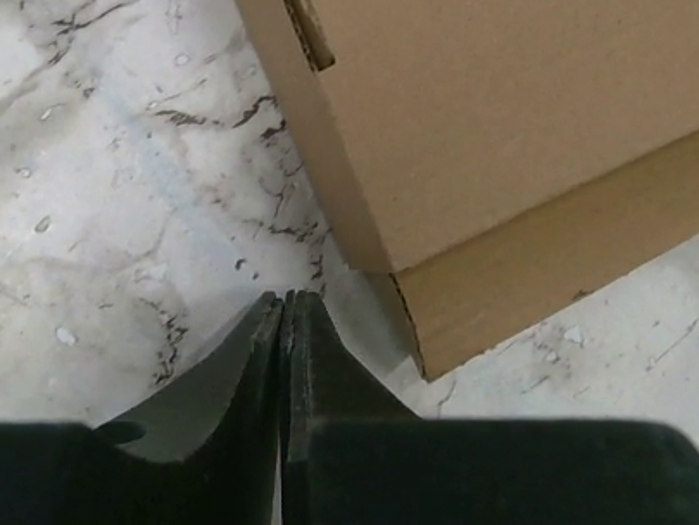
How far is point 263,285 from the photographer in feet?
0.500

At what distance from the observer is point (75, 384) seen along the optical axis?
14.1 centimetres

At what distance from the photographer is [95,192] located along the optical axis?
0.141m

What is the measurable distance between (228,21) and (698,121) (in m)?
0.104

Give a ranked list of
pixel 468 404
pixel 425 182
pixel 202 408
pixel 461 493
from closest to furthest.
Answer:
pixel 461 493 < pixel 202 408 < pixel 425 182 < pixel 468 404

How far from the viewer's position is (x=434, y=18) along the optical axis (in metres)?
0.127

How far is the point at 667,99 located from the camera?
14.2 centimetres

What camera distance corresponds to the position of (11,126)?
0.136 m

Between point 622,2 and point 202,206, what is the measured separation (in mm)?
98

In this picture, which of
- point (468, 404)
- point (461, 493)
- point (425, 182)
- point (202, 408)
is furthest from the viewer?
point (468, 404)

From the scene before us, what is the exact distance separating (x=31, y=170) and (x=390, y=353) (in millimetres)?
89

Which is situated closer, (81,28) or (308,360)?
(308,360)

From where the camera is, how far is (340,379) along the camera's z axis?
9.4cm

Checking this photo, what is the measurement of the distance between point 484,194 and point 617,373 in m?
0.078

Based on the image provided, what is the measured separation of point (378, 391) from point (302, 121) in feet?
0.224

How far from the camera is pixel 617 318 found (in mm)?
180

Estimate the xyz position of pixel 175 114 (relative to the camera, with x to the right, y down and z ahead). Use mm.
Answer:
(-38, -32, 145)

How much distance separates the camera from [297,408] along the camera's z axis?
8.4cm

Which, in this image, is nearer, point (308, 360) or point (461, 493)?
point (461, 493)

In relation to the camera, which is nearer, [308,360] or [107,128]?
[308,360]

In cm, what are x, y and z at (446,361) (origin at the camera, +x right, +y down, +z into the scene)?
(1.9, 1.9, 13.6)

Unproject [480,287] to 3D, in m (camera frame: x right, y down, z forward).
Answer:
(0.026, 0.005, 0.137)

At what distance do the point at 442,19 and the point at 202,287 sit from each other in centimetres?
7.5
